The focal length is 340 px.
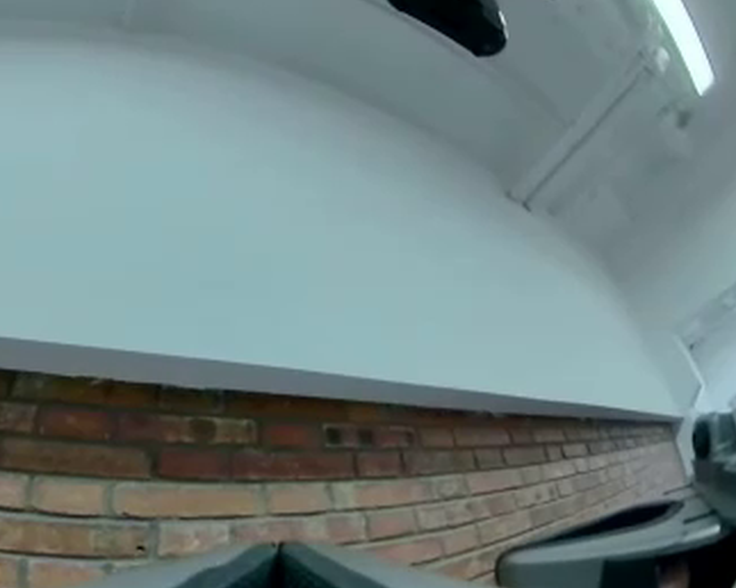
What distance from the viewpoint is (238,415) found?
1.708 feet

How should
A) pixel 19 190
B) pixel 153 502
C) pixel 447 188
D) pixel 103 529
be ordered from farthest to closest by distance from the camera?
1. pixel 447 188
2. pixel 19 190
3. pixel 153 502
4. pixel 103 529

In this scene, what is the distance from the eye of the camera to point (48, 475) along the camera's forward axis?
0.29 meters

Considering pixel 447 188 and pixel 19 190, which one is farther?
pixel 447 188

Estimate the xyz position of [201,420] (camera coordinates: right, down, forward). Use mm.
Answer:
(-263, 199, 478)

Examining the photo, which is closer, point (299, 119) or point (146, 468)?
point (146, 468)

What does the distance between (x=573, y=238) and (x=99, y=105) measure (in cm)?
318.1

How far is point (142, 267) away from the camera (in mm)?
447

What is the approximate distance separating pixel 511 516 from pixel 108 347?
36.61 inches

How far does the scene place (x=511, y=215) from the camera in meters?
1.91

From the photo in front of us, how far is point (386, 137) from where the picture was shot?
155.5 cm

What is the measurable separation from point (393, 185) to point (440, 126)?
1149 millimetres

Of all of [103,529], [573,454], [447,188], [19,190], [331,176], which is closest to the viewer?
[103,529]

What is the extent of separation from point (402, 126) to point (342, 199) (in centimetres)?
118.2

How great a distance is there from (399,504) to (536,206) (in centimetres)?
227.4

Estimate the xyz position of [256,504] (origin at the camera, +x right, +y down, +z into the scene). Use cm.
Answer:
(-16.0, 32.2, 44.0)

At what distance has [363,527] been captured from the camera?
51.6cm

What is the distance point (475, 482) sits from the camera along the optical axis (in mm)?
738

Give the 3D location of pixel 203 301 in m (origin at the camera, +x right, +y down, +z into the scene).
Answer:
(-0.237, 0.004, 0.469)

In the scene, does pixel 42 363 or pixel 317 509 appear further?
pixel 317 509

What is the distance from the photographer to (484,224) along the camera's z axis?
1483 millimetres

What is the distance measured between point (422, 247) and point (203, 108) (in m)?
0.74

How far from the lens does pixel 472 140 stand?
86.44 inches
